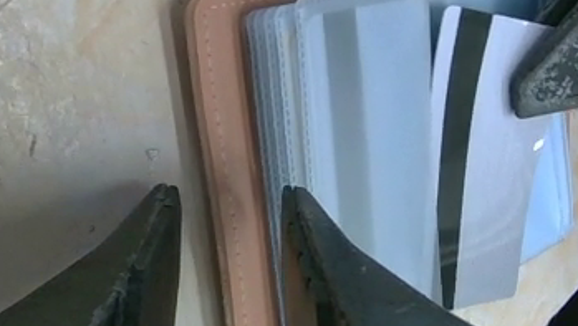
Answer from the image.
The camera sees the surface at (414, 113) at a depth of 18.7 centimetres.
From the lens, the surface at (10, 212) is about 12.9 centimetres away.
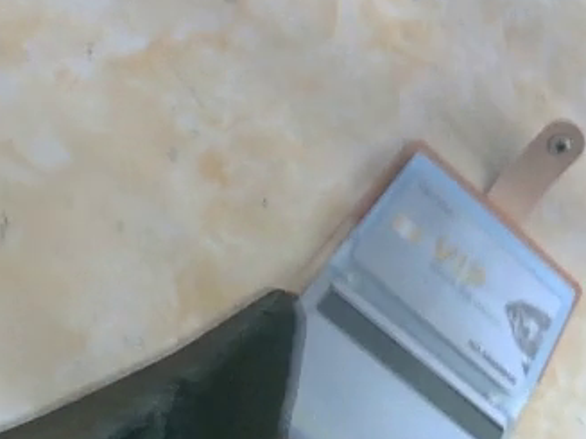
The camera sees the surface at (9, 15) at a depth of 29.7 centimetres.
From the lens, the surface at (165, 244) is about 28.0 centimetres away.
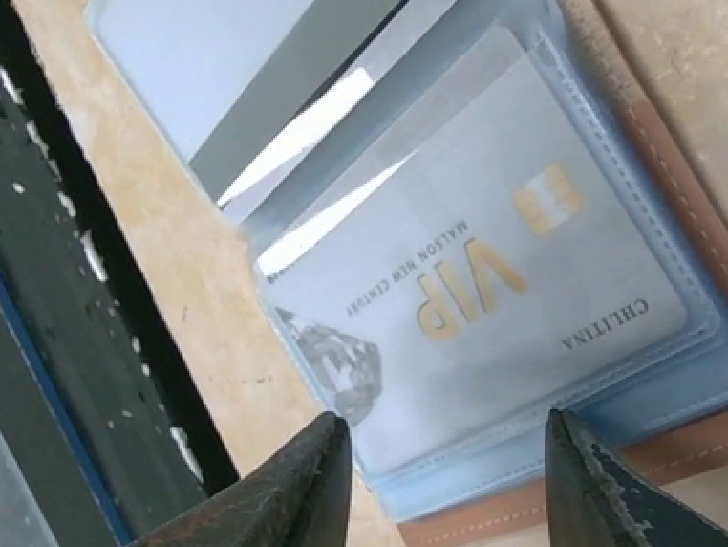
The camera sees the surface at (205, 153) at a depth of 18.4 centimetres.
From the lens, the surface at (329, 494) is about 11.9 centimetres away.
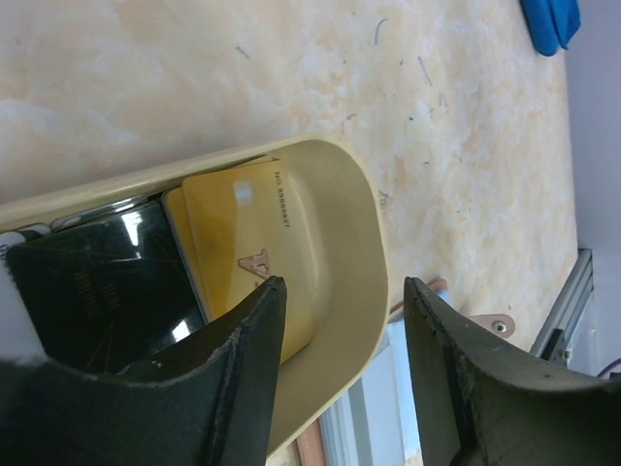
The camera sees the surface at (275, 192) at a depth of 17.2 centimetres.
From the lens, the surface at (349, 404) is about 21.4 centimetres away.
